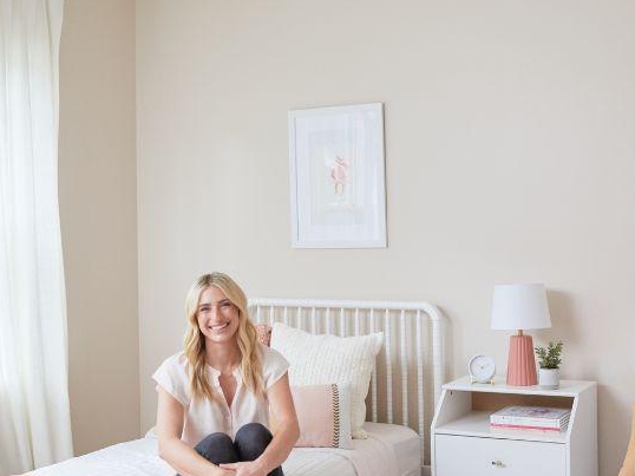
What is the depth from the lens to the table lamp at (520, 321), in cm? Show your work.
Edge pixels: (520, 283), (520, 387)
Actual span parallel to the image plane ≈ 39.9 cm
Span in the image = 387 - 283 = 104 px
Focal length ≈ 990 px
Depth = focal length · actual span / span in the image = 990 · 39.9 / 104 = 379.8 cm
